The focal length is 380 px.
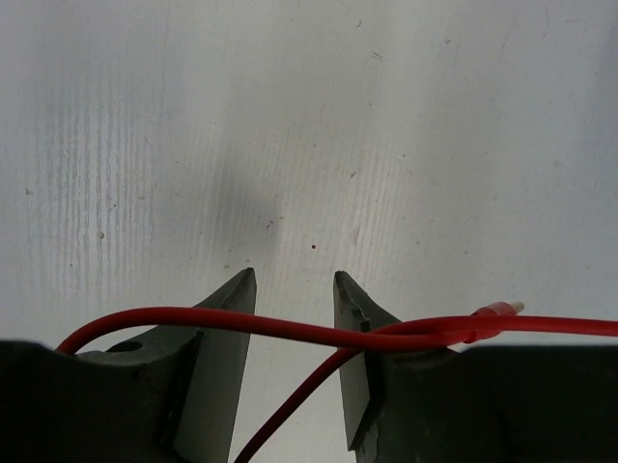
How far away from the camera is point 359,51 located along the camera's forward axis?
20.6 centimetres

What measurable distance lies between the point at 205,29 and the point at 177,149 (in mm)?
60

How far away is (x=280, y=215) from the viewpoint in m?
0.215

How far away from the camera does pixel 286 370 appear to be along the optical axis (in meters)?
0.239

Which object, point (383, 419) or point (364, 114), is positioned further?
point (364, 114)

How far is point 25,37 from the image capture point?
6.52 inches

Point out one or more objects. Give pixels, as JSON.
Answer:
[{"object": "short sleeve", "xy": [489, 313]}]

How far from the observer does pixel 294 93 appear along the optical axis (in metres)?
0.202

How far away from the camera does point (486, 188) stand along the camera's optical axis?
0.813ft

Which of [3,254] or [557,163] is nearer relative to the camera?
[3,254]

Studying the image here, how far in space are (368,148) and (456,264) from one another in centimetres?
10.3

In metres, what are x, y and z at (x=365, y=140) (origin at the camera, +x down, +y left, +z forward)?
(-0.056, -0.032, 0.218)

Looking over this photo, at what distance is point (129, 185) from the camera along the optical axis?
0.191 m

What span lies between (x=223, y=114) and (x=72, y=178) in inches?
3.16

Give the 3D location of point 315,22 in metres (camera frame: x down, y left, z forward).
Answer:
(-0.112, -0.003, 0.196)

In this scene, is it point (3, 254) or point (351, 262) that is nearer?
point (3, 254)

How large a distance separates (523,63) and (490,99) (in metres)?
0.032

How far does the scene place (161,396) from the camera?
0.063m
